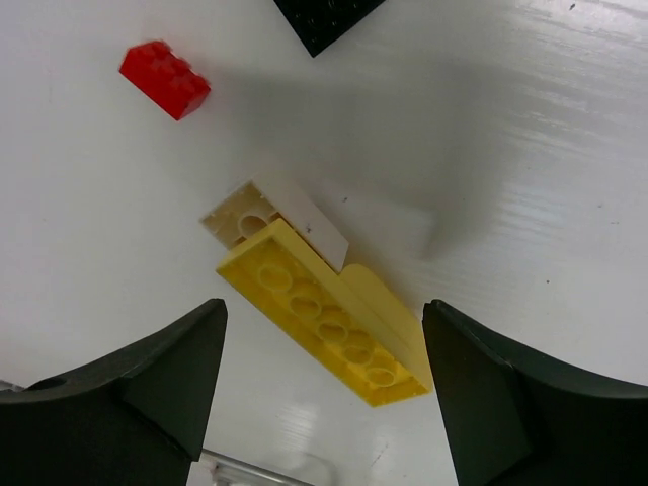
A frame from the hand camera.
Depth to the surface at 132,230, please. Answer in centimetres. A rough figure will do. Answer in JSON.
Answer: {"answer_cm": 19}
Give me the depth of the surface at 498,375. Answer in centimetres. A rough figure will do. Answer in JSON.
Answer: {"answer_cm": 8}
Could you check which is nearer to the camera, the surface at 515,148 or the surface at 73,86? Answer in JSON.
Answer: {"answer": "surface at 515,148"}
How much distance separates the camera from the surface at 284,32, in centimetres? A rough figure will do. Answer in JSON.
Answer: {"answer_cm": 12}
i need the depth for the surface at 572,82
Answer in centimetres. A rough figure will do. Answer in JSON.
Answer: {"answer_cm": 12}
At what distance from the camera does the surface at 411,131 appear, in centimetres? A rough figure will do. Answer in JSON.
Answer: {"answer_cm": 13}
